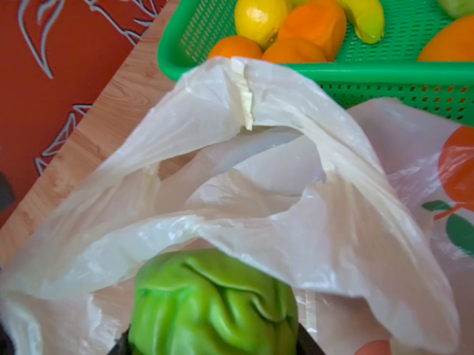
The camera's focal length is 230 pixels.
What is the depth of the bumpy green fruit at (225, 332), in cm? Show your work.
Real size: about 5.4 cm
Opposite edges: (129, 332), (297, 332)
Size in the image = 297 - 129 = 168 px
Depth = focal length * real size / size in the image = 230 * 5.4 / 168 = 7.4 cm
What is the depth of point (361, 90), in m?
0.19
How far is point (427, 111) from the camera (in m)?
0.19
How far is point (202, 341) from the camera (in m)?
0.07
